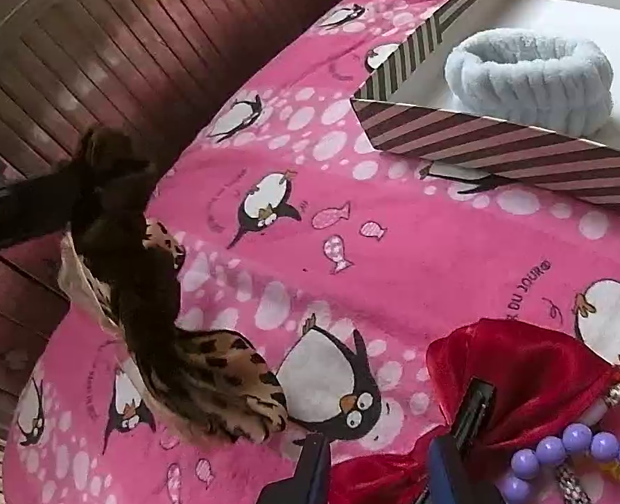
farther from camera (the red bow clip seen at [506, 380] vs the point at [118, 475]):
the point at [118, 475]
can see the can:
no
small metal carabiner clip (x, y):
not in this picture
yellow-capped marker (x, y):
not in frame
